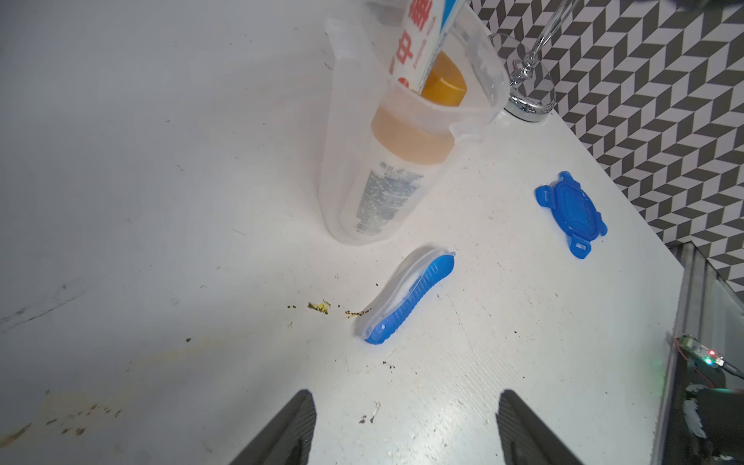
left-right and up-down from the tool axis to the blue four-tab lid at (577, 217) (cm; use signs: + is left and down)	-24.6, 3.4
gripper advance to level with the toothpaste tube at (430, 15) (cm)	6.8
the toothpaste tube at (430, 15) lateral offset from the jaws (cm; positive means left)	-1.4
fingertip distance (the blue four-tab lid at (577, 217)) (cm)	36.8
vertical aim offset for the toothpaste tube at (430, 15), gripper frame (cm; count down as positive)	-11.9
